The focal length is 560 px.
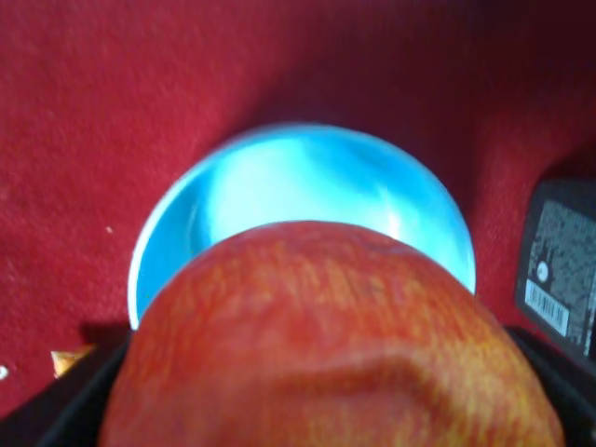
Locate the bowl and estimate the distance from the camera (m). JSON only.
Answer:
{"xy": [298, 182], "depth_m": 0.220}

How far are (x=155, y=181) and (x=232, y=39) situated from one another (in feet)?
0.20

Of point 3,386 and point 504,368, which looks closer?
point 504,368

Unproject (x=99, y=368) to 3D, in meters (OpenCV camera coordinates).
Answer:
(-0.036, 0.025, 0.101)

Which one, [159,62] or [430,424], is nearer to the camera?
[430,424]

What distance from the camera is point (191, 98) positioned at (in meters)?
0.21

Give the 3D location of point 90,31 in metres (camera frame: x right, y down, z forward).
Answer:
(-0.076, -0.070, 0.204)

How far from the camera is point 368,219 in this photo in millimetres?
228

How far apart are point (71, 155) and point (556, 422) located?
19.0 centimetres

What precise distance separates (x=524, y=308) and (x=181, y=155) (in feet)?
0.53

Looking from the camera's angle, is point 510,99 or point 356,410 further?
point 510,99

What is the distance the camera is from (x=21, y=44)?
0.664ft

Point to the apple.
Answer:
(327, 345)

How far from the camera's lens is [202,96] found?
215mm

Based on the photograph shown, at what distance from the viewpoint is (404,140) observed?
0.23m

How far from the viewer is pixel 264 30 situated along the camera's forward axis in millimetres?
211

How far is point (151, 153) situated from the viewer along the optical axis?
0.22 metres

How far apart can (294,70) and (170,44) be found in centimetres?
4.7

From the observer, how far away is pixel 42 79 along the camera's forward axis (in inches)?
8.14
